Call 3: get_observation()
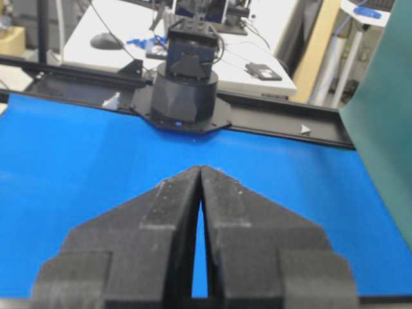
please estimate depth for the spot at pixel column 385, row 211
27.2 inches
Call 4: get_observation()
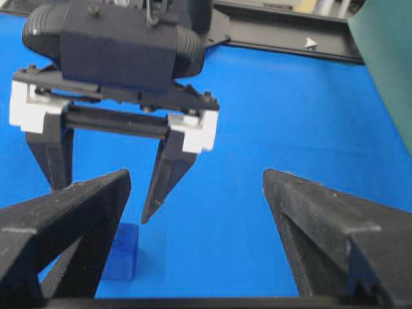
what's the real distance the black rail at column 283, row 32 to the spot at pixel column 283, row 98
7.8 inches
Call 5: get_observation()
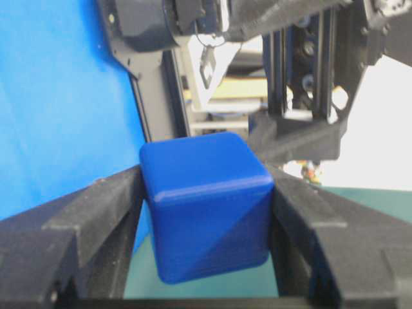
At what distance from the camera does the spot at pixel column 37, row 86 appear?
18.2 inches
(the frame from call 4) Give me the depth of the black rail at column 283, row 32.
31.3 inches
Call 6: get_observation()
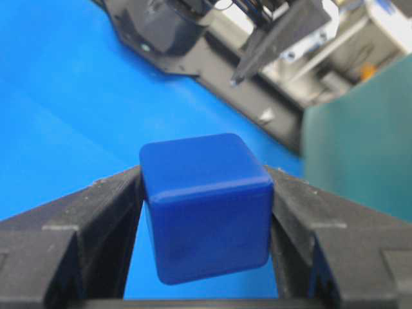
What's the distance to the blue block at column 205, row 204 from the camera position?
5.1 inches
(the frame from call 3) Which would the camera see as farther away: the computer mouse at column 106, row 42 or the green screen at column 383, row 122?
the computer mouse
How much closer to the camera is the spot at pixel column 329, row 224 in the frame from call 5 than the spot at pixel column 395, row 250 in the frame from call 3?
20.5 inches
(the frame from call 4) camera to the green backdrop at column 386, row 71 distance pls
27.4 inches
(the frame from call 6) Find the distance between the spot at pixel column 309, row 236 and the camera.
3.9 inches
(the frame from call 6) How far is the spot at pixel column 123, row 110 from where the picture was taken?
22.6 inches
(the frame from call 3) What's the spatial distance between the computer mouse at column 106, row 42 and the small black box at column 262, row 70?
17.8 inches
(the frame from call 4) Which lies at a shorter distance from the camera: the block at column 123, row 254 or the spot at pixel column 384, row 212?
the spot at pixel column 384, row 212
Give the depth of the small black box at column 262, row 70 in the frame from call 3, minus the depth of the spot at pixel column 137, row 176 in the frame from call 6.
41.4 inches
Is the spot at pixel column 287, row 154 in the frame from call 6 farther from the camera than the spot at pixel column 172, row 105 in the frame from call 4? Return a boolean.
true
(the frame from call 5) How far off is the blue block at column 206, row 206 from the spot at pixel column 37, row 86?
15.5 inches
